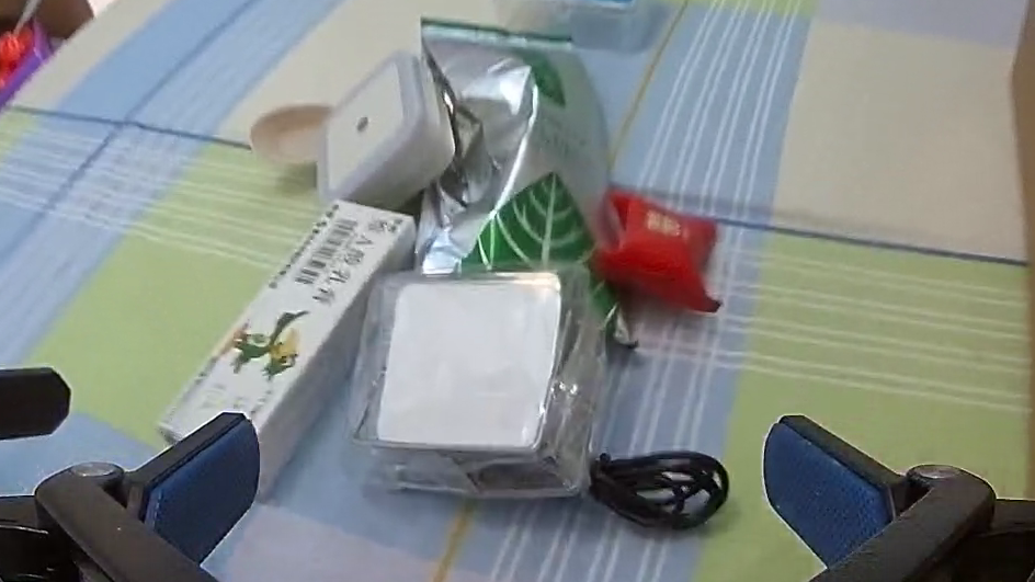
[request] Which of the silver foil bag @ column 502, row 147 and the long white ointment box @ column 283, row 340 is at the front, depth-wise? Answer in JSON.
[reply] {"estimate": "long white ointment box"}
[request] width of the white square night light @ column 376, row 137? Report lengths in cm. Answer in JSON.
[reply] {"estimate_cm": 6.8}
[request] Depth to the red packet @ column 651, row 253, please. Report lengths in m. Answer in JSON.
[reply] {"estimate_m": 0.298}
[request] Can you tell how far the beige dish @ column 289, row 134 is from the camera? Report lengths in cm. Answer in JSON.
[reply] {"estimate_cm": 39.2}
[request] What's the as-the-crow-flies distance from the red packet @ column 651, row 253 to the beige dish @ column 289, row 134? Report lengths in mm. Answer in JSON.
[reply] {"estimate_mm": 194}
